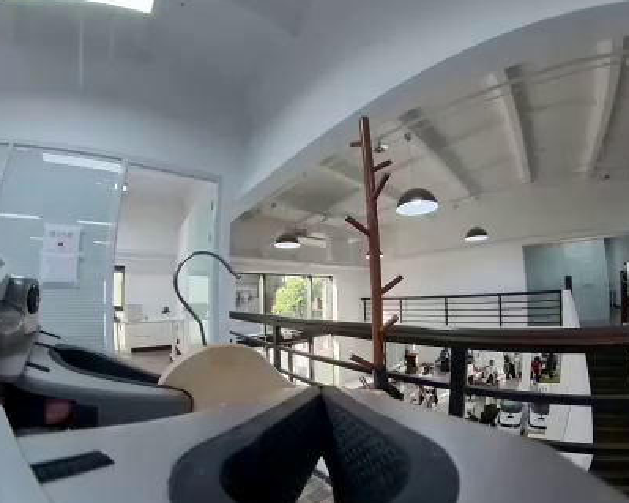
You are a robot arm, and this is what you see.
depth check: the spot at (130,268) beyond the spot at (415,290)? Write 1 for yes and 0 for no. 0
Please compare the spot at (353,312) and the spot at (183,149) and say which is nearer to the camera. spot at (183,149)
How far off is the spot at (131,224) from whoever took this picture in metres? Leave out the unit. 3.60
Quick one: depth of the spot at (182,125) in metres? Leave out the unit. 2.28
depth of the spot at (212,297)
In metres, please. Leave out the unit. 2.32
